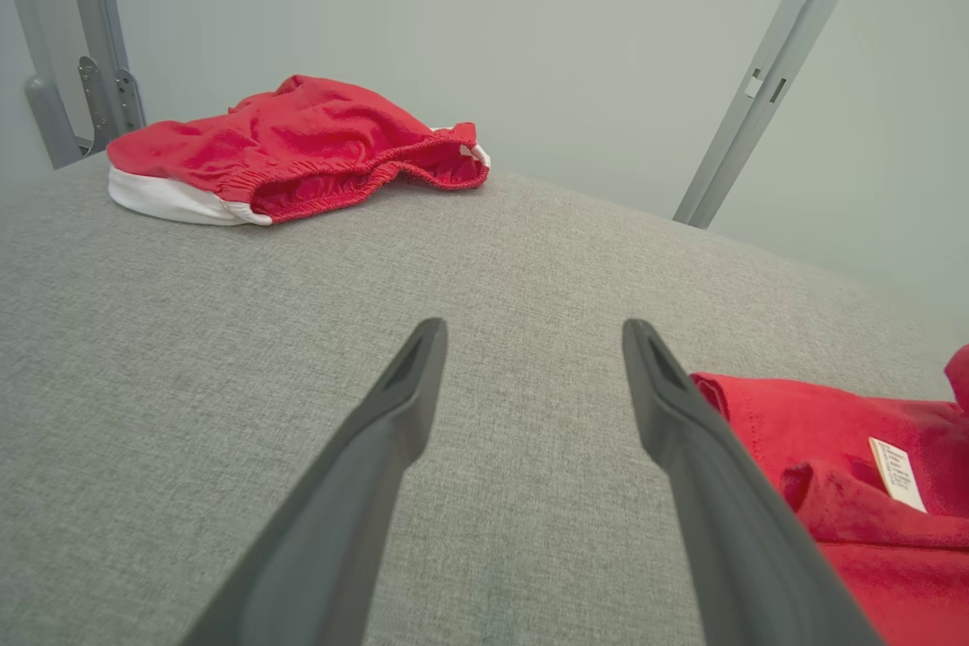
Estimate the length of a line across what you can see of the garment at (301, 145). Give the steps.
Real size ~ 20.2 cm
Endpoints: (109, 180), (423, 124)
Size in the image = sqrt((423 - 109)**2 + (180 - 124)**2) = 319 px
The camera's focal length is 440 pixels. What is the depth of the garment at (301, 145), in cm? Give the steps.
Distance = focal length * real size / size in the image = 440 * 20.2 / 319 = 27.9 cm
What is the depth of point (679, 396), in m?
0.08
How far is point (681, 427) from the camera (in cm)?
7.9
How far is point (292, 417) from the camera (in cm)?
17.3
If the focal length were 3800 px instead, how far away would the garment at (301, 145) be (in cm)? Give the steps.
Distance = focal length * real size / size in the image = 3800 * 20.2 / 319 = 240.6 cm
